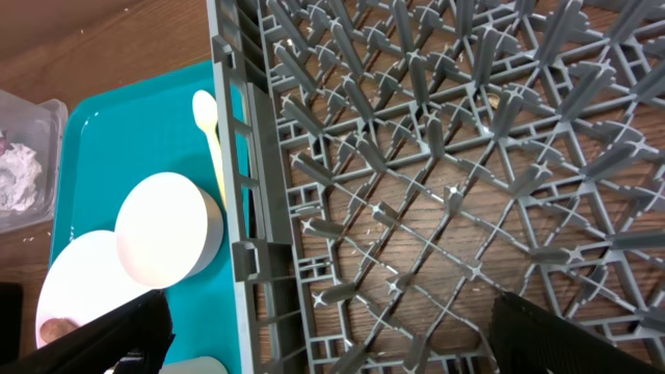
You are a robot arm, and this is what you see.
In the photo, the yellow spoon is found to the left of the gripper.
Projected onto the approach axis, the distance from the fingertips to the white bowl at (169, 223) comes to 26.2cm.
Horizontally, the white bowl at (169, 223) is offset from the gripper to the left.
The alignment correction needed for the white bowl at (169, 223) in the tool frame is 18.6cm to the left and 13.0cm down.
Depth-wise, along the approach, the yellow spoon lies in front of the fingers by 33.2cm.
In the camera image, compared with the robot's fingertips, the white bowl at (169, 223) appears higher.
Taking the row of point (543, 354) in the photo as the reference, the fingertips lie above it.
